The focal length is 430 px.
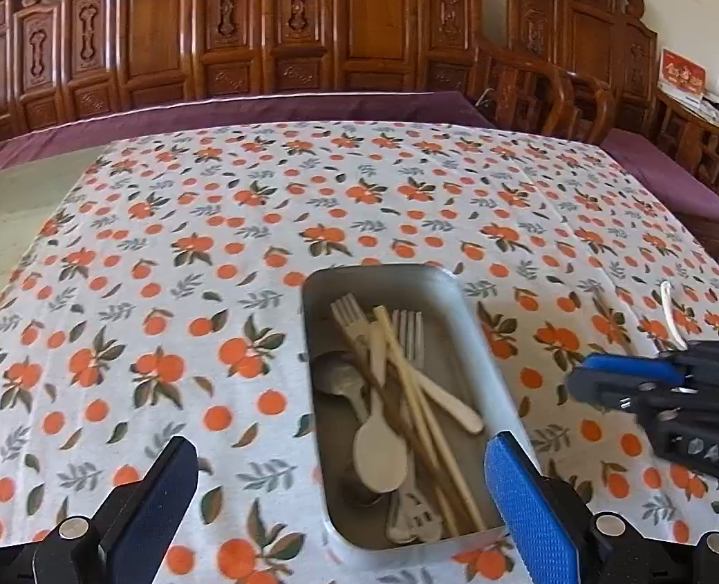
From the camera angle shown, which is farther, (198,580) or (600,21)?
(600,21)

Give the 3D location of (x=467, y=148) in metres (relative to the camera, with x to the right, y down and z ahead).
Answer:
(0.181, -0.241, 0.668)

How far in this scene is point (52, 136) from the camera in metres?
1.024

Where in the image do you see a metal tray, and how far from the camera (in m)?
[465, 310], 0.309 m

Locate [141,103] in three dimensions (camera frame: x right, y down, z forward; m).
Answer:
(-0.705, -0.638, 1.171)

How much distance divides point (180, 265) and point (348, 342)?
0.197 m

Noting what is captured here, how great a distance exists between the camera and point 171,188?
1.705 ft

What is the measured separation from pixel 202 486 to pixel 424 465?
0.146 meters

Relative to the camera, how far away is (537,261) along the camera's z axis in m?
0.445

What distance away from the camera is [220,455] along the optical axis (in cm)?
25.9

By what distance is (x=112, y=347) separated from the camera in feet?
1.044

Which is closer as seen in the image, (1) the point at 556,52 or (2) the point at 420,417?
(2) the point at 420,417

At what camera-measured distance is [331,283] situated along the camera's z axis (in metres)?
0.328

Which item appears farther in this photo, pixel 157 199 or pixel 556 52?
pixel 556 52

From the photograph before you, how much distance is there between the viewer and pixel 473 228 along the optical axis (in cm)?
48.2

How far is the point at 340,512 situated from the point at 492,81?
1.283m

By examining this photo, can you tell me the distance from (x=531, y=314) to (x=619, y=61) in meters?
1.529

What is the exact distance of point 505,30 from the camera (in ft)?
4.035
